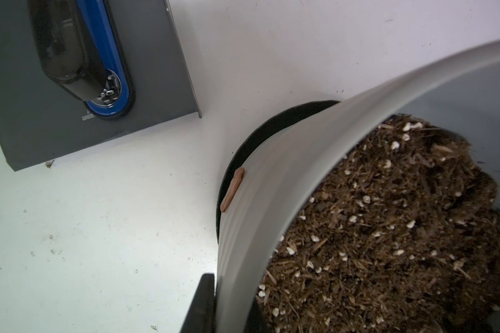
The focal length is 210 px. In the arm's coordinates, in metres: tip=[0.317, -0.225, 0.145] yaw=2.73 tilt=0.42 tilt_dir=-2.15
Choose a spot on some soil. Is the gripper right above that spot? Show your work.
Soil: at (383, 277)
Spot straight below the gripper: (217, 207)
Offset right in the image: about 0.131 m
Offset up in the image: about -0.039 m
Image right, in the arm's axes = (cos(yaw), sin(yaw)) = (cos(2.73), sin(2.73)) = (-0.916, 0.400)
Image up, in the arm's axes = (-sin(yaw), cos(yaw)) = (-0.400, -0.916)
Move = offset right * image right + offset up * image up = 0.131 * (-0.916, 0.400) + (-0.039) * (-0.400, -0.916) = (-0.104, 0.088) m
Goal = tip + move = (0.317, -0.225) + (-0.104, 0.088) = (0.213, -0.137) m
Length of the move = sqrt((-0.104)^2 + 0.088^2) = 0.136 m
Lined up (within 0.02 m)? 0.136 >= 0.02, so no
